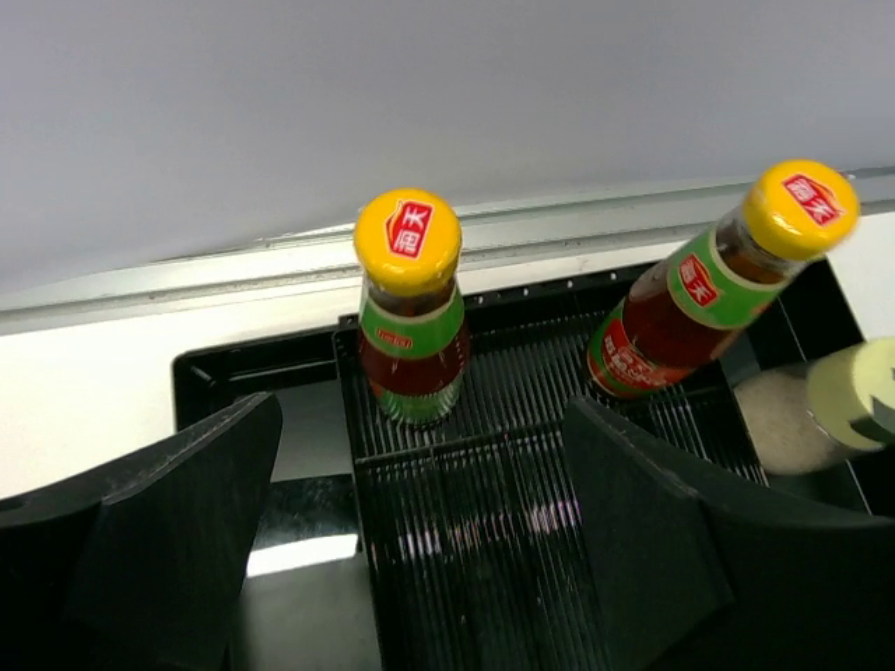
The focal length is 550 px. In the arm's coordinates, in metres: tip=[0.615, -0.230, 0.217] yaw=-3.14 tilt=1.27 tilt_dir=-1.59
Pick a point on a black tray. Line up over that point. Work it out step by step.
Black tray: at (462, 561)
Where the gripper would land: (414, 489)
Error right in the picture ≈ 0.028 m
Error up in the picture ≈ -0.039 m
Picture right, in the arm's axes = (cos(yaw), sin(yaw)) = (cos(-3.14), sin(-3.14)) = (-1.000, -0.002)
Picture up, in the arm's axes = (-sin(yaw), cos(yaw)) = (0.002, -1.000)
Move = error right × picture right + error up × picture up = 0.028 × (-1.000, -0.002) + (-0.039) × (0.002, -1.000) = (-0.028, 0.039) m
New position = tip + move = (0.615, -0.230) + (-0.028, 0.039) = (0.587, -0.191) m
Distance to move = √((-0.028)² + 0.039²) = 0.048 m
Lined up before the move (within 0.02 m)? 0.048 ≥ 0.02, so no
